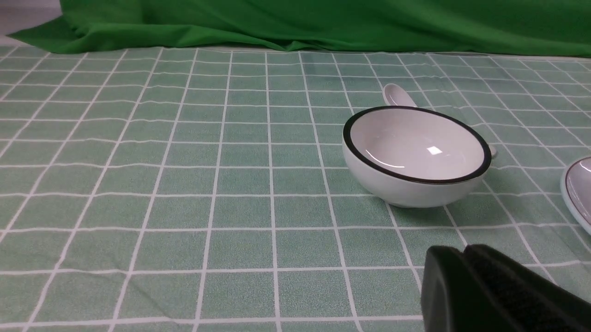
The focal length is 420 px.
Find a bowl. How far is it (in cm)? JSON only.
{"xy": [419, 157], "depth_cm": 36.1}
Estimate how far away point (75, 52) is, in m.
0.553
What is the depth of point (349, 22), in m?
0.609
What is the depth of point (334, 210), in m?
0.339
